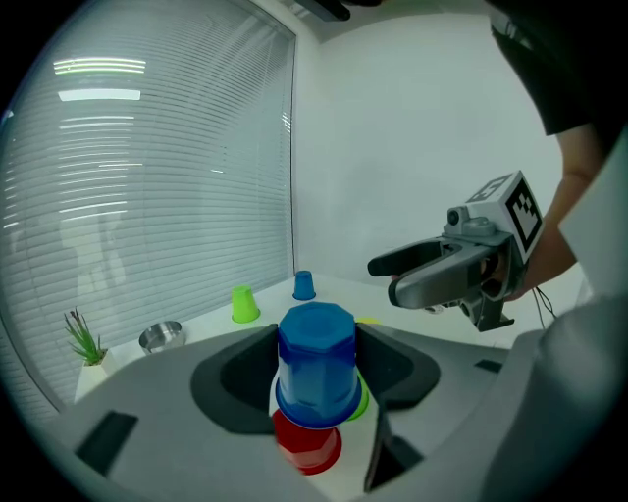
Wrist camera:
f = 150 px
As far as I can tell, the surface at (428, 145) is 0.372 meters from the camera.
In this image, the depth of the surface at (230, 307) is roughly 0.368 meters.
The distance between the lens and the surface at (314, 250) is 0.646 meters.
